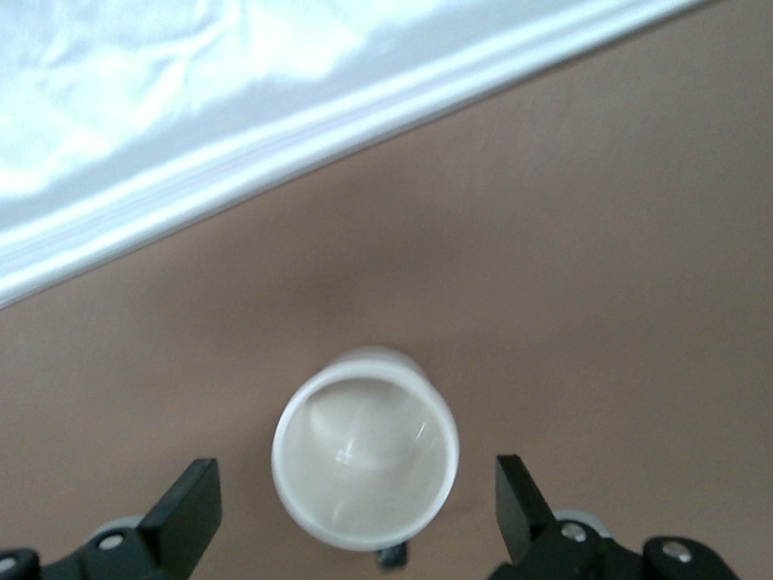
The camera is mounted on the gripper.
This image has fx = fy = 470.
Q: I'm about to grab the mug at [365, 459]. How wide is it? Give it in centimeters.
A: 10.0 cm
